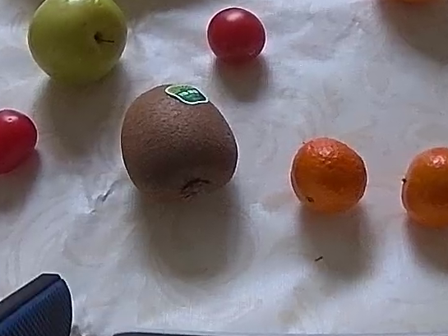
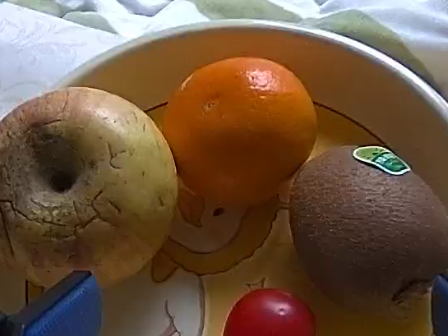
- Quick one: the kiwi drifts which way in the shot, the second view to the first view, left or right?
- left
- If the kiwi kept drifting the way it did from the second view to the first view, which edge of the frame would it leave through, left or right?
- left
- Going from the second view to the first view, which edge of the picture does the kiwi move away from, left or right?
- right
